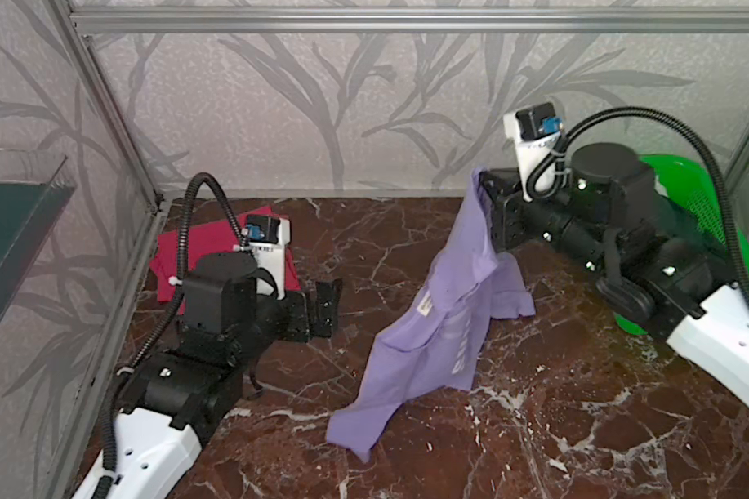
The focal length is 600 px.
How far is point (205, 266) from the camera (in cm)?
56.5
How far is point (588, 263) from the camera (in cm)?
56.3
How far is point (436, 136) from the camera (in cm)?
118.8
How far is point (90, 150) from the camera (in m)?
1.065
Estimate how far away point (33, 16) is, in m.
0.908
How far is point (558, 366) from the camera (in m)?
0.997
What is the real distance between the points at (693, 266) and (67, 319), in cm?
95.3
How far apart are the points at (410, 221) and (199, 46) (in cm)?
49.5
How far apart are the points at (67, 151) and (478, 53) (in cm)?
71.6
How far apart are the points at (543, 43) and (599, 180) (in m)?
0.611
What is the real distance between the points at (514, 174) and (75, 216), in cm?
79.4
